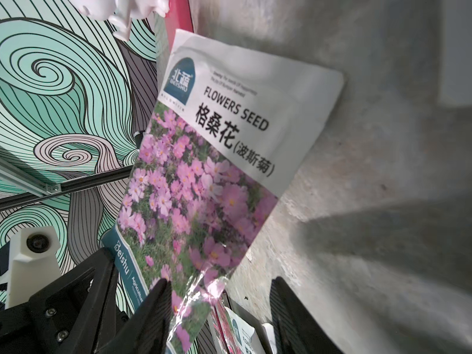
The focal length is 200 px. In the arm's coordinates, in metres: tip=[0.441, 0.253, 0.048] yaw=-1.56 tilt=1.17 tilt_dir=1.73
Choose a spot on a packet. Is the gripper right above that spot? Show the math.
Packet: pixel (244, 105)
Where the gripper would land: (229, 282)
Offset right in the picture: about -0.033 m (measured in the arm's xy plane; from this camera angle, the point appears right of the landing spot)
Offset up in the picture: about 0.068 m
Picture right, in the arm's axes = (cos(yaw), sin(yaw)) = (cos(-1.56), sin(-1.56)) = (0.011, -1.000)
Picture up, in the arm's axes = (-sin(yaw), cos(yaw)) = (1.000, 0.011)
Move = offset right * picture right + offset up * picture up = -0.033 * (0.011, -1.000) + 0.068 * (1.000, 0.011) = (0.068, 0.034) m
Goal = tip + move = (0.441, 0.253) + (0.068, 0.034) = (0.509, 0.287) m
Length of the move = sqrt(0.068^2 + 0.034^2) = 0.076 m
Lined up (within 0.02 m)? 0.076 >= 0.02, so no
